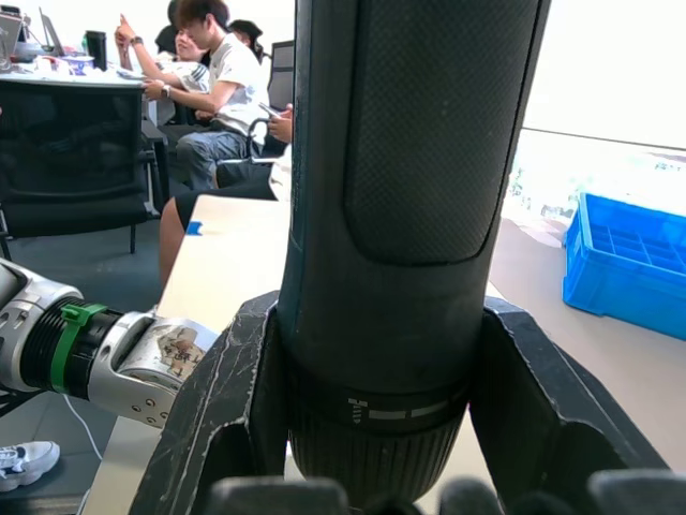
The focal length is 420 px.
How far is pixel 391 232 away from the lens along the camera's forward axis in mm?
62

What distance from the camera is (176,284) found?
45.2 cm

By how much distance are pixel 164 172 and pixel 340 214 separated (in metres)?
1.406

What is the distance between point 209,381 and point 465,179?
48 millimetres

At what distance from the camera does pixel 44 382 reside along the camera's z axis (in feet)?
0.838

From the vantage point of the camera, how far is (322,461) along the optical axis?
0.264 ft

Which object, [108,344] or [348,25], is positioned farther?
[108,344]

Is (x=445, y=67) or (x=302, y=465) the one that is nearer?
(x=445, y=67)

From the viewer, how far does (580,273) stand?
48.8cm

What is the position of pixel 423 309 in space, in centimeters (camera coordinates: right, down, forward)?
(1.3, 0.9, 6.7)

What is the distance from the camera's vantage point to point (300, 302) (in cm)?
7.1

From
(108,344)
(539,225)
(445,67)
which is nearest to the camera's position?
(445,67)

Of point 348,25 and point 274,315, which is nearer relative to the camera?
point 348,25

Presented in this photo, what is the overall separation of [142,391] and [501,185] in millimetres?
250

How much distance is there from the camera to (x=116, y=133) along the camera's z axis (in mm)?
1153

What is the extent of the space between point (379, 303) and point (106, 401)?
25.5cm

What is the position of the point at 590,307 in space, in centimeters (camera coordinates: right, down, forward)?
(29.5, 6.4, 49.7)

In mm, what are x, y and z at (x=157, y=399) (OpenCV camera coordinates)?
(-110, 87, 249)

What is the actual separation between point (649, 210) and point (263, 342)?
77.0cm

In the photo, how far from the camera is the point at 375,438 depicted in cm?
7.4

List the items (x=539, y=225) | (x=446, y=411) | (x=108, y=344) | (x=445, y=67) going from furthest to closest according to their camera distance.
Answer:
(x=539, y=225)
(x=108, y=344)
(x=446, y=411)
(x=445, y=67)

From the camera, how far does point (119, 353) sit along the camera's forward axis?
0.255 meters

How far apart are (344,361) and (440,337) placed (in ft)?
0.054
